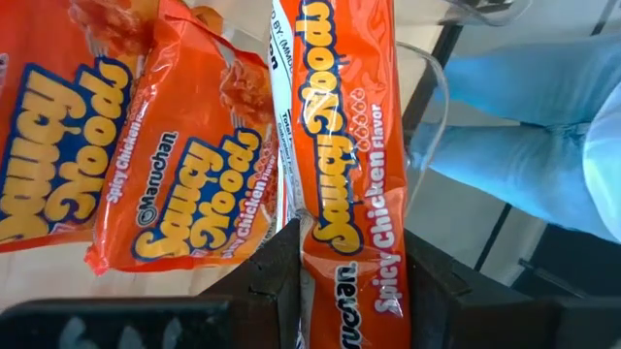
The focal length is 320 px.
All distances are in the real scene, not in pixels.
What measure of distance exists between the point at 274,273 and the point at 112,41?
130 mm

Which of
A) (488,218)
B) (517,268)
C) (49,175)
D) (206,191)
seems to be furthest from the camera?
(517,268)

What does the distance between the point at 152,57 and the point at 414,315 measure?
15.2cm

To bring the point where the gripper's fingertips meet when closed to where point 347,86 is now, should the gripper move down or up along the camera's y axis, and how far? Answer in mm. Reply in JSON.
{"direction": "up", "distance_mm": 42}

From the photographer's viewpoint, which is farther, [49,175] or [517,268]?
[517,268]

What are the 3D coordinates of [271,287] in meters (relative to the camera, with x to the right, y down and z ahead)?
(-0.008, 0.022, 0.062)

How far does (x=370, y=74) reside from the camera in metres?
0.080

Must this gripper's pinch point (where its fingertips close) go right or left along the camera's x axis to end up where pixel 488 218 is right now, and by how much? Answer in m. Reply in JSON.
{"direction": "right", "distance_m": 0.979}

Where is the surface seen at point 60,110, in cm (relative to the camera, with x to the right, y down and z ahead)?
(-10.0, -2.7, 12.3)

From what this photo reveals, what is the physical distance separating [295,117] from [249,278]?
0.042m

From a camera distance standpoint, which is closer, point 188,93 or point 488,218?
point 188,93

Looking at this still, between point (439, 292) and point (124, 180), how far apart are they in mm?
146

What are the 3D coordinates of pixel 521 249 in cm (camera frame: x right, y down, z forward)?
(136.0, 47.2, 203.2)

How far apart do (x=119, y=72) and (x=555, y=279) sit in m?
2.528

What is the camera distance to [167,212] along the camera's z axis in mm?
166

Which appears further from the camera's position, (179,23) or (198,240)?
(198,240)

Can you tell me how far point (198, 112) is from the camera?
161 millimetres

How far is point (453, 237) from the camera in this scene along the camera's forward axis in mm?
1675

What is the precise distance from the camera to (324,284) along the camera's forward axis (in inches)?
3.15

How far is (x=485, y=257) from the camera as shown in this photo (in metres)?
1.881

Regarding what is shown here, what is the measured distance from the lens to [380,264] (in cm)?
7.7

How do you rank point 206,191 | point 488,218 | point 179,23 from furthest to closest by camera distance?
point 488,218
point 206,191
point 179,23

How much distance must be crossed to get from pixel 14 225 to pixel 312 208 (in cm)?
12.1

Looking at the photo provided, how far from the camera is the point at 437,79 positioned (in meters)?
0.291

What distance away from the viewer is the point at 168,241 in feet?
0.558

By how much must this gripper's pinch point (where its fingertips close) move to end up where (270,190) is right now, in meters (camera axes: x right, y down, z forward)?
(-0.037, -0.011, 0.088)

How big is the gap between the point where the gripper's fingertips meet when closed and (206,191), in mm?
98
